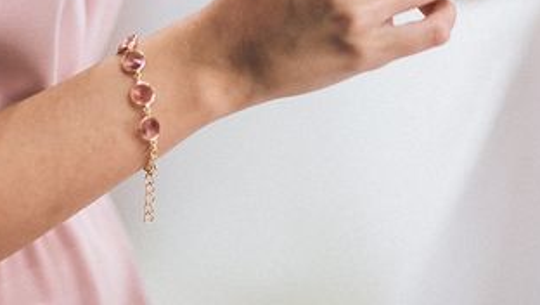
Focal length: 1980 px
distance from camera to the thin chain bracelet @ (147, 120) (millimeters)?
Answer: 901 millimeters
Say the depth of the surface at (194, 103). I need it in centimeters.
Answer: 90.9 centimeters
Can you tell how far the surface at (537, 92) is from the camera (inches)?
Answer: 48.1 inches
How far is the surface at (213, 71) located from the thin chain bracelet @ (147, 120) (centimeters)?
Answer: 3.8 centimeters
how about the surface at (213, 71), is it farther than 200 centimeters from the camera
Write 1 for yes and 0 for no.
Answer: 0
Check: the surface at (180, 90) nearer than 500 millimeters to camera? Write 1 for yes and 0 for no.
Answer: 0
